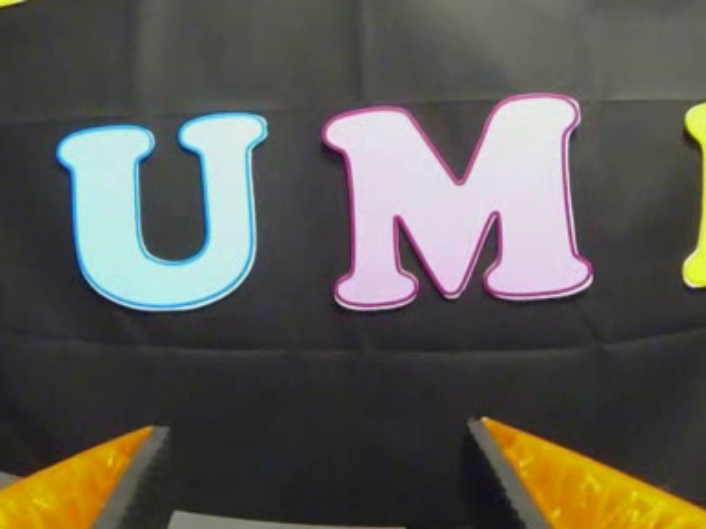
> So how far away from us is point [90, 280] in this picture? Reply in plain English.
Along the camera's viewing axis, point [90, 280] is 836 mm out.
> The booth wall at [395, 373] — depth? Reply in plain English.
From the lens, the booth wall at [395, 373] is about 795 mm away.
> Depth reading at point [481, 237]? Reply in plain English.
Point [481, 237] lies at roughly 766 mm from the camera.
